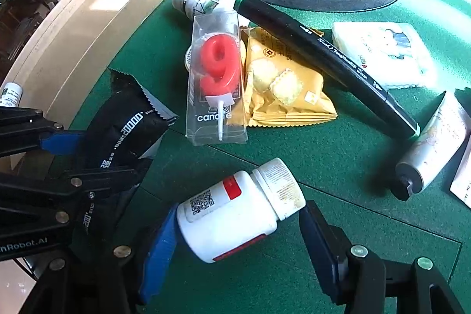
I'd like to know the width of the white bottle at pixel (x=239, y=210). Report lengths in centimeters. Leave out the unit. Answer: 3.2
Any idea how far the black marker at pixel (x=315, y=49) is from the yellow cracker packet at pixel (x=282, y=93), in centimeters? Leave out the unit. Answer: 3.1
